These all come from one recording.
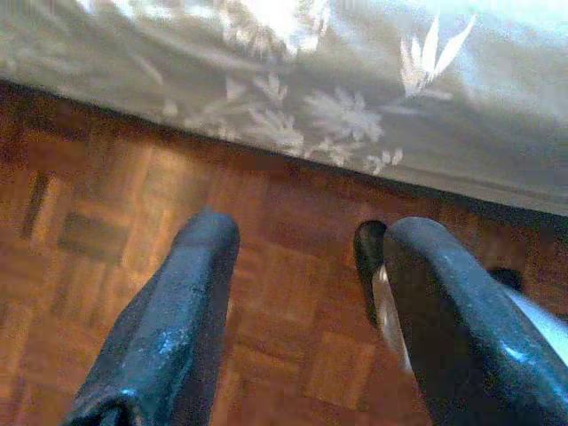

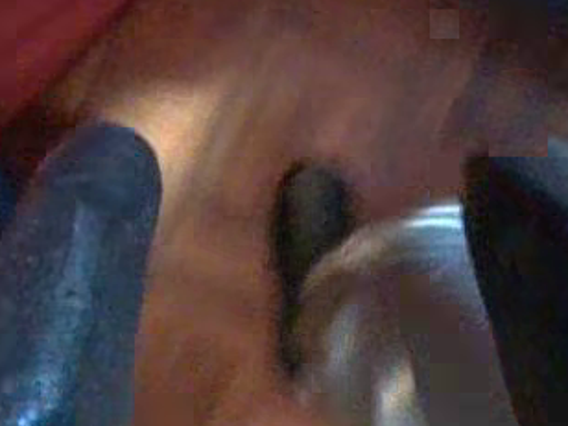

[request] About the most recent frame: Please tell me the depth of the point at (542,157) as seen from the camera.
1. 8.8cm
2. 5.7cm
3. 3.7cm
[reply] 1
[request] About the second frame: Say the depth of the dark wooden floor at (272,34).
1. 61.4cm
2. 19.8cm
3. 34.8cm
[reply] 1
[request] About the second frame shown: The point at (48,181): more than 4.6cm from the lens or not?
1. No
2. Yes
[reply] 2
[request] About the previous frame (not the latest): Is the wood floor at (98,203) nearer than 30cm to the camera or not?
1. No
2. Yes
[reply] 1
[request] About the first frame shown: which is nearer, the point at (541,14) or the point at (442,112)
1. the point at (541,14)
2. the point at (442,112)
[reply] 1
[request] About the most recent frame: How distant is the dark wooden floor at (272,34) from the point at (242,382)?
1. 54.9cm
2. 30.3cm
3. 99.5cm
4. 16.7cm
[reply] 2
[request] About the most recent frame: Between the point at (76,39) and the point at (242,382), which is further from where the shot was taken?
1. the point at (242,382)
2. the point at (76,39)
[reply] 1
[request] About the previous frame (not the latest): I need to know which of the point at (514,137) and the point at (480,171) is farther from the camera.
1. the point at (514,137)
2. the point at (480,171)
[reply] 2
